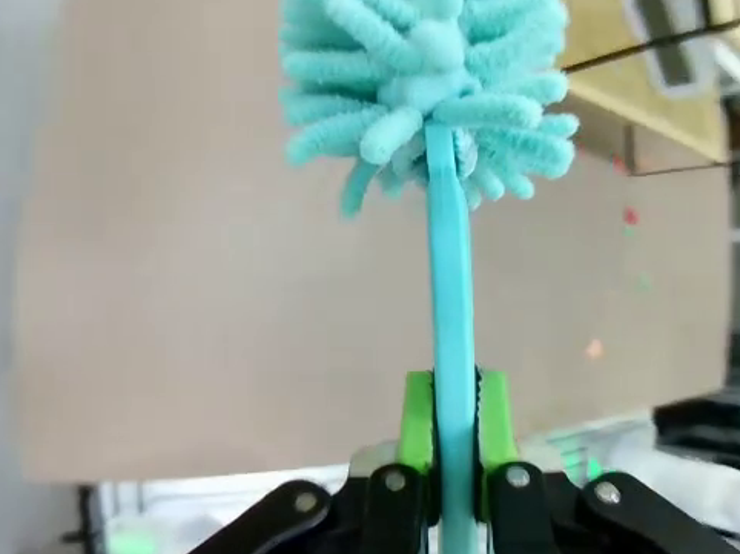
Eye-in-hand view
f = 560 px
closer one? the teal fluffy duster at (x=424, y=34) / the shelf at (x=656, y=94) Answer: The teal fluffy duster.
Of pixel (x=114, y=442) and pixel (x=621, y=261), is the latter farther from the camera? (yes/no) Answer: Yes.
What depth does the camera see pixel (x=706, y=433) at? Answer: 91.8 inches.
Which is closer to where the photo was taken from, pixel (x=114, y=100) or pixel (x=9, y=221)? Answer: Pixel (x=114, y=100).
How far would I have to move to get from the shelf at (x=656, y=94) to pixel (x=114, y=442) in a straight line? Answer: 26.2 inches.
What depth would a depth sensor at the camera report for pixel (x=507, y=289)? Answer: 25.8 inches.
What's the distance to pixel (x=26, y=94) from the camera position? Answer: 39.0 inches.
